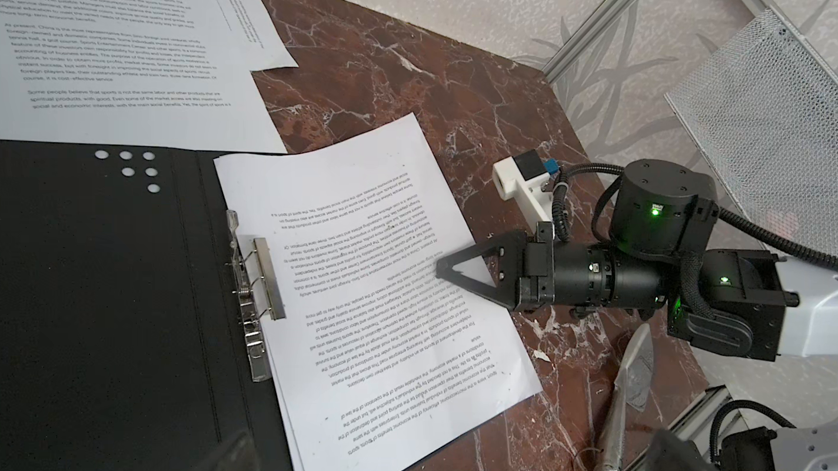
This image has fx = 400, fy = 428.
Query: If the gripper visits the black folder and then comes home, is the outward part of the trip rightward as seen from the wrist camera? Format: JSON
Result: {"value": "no"}
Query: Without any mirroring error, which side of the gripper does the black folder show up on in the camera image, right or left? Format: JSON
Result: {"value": "left"}
